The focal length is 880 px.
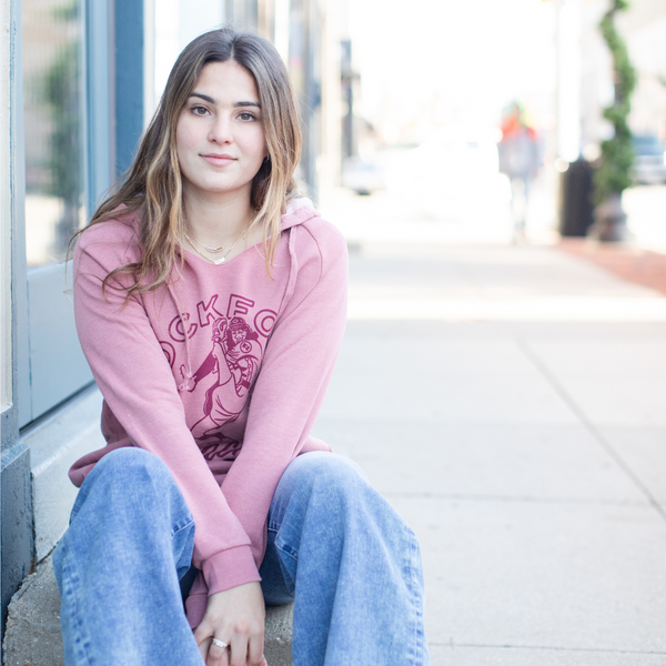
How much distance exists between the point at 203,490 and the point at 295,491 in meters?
0.20

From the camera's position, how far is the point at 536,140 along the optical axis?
43.9 feet

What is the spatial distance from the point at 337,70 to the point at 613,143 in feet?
39.2

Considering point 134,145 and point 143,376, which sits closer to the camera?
point 143,376

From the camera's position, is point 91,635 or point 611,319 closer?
point 91,635

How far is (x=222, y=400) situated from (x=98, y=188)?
1838 millimetres

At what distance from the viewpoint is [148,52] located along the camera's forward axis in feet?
12.0

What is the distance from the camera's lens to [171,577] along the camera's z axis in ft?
5.40

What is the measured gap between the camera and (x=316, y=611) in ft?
5.68

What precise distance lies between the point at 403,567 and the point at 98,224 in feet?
3.53

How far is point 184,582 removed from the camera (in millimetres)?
1941

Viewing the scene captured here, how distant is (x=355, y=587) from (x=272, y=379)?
1.86 ft

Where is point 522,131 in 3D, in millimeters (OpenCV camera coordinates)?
(2834, -3017, 13195)

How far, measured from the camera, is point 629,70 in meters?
12.4

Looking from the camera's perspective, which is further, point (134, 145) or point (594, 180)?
point (594, 180)

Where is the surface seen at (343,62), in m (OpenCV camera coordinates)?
(0.34, -8.69, 28.31)

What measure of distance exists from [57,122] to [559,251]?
30.9 ft

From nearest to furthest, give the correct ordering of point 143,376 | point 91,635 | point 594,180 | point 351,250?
point 91,635
point 143,376
point 351,250
point 594,180

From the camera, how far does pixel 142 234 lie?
83.0 inches

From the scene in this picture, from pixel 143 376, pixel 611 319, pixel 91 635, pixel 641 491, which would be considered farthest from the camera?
pixel 611 319

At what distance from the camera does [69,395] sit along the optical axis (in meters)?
3.15

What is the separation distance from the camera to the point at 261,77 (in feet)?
6.90

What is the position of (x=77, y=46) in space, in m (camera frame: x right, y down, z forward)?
(-1.00, -1.12, 3.45)
